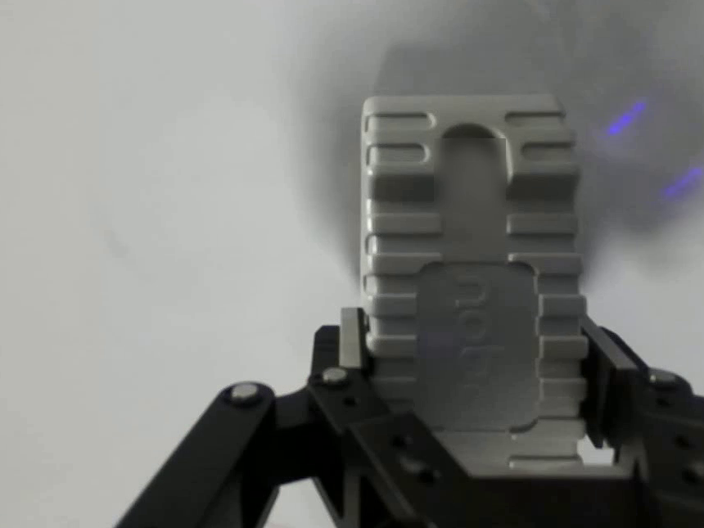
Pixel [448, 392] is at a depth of 5.4 in.
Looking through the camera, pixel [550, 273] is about 5.4 in away.
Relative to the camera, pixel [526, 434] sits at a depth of 5.3 in.
